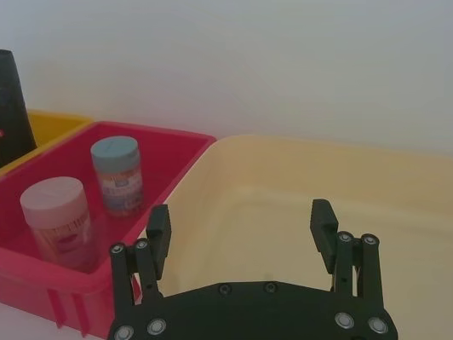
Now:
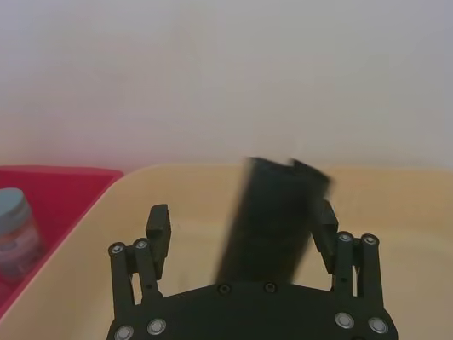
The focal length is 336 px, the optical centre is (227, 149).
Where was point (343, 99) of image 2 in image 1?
[428, 95]
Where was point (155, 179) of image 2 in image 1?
[244, 147]
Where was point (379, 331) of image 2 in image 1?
on the gripper
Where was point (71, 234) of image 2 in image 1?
[185, 176]
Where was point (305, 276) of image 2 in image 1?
hidden
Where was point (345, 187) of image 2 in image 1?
[418, 175]
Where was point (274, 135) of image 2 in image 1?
[355, 122]
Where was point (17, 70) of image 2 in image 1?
[132, 39]
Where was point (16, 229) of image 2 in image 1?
[130, 170]
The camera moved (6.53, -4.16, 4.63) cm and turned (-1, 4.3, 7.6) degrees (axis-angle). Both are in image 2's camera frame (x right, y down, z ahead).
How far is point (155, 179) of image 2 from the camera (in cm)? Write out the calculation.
Match in image 1: (244, 147)
Lens distortion: small
Corrected for the turn = (244, 147) rotated by (1, -4.3, -7.6) degrees = (218, 141)
Shift in x = 218 - 155 = 63 px
Pixels from centre = 218 - 227 = -9 px
Depth = (focal length × move right - pixels from centre × move ahead) / shift = (336 × 6.53 - (-9) × 4.63) / 63 = (2194.08 - (-41.67)) / 63 = 2235.75 / 63 = 35.5 cm
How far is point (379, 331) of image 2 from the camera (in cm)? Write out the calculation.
Match in image 1: it moves with the camera, so can't triangulate
Depth by eye ≈ 10.0 cm
